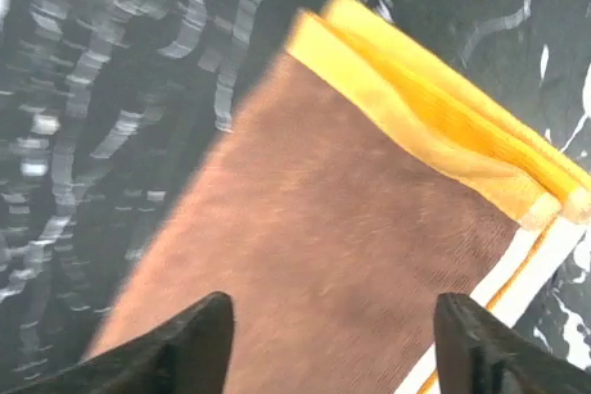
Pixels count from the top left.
**Question:** Along the direction of approach, how far does the towel at pixel column 379, row 195 lie ahead of the tips?
[a] 7 centimeters [b] 10 centimeters
**Answer:** [a]

**Question:** quick check: the towel at pixel column 379, row 195 left or right of the tool tip
[a] right [b] left
**Answer:** [a]

